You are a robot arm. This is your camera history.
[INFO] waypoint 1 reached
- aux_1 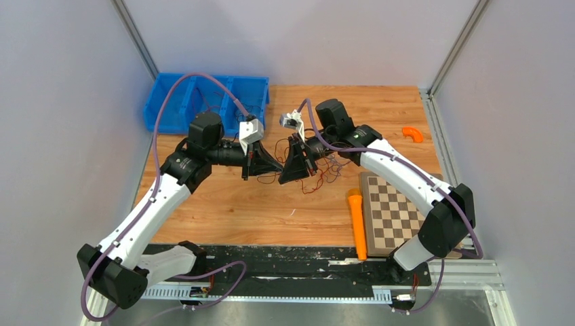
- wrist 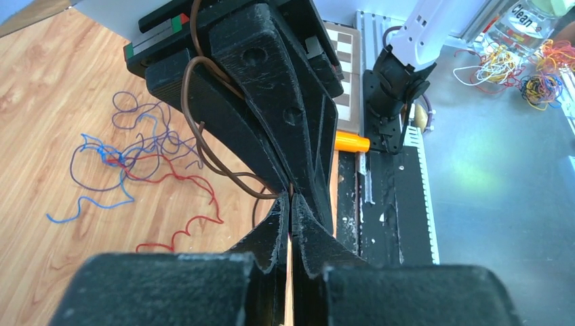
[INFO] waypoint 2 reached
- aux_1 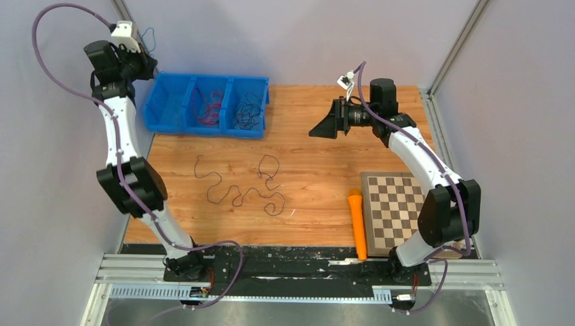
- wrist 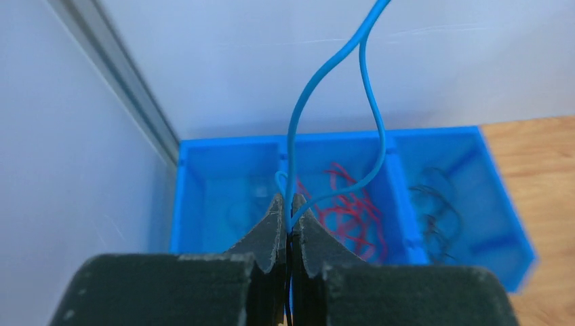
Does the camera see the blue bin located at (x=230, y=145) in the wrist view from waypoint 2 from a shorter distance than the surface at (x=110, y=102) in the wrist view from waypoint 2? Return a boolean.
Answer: false
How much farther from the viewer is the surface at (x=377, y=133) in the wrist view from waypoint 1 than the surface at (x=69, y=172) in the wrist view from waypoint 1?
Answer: 116 mm
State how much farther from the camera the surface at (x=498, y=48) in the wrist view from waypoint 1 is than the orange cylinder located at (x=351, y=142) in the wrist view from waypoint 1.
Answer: 162 mm
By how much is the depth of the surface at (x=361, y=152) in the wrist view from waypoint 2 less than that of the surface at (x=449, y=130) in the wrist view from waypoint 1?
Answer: 127 mm
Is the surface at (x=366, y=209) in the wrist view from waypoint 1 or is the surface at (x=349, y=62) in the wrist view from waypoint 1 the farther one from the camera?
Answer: the surface at (x=349, y=62) in the wrist view from waypoint 1
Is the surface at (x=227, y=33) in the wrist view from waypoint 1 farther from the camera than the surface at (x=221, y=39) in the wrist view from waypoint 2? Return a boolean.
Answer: false
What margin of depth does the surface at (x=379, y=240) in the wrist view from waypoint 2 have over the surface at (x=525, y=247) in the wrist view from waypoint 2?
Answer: 90 mm
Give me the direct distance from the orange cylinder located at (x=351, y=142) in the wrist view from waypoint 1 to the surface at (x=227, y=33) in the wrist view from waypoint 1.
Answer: 434 mm
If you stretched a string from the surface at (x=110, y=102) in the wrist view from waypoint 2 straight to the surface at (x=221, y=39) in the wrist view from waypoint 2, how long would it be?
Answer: 141 mm
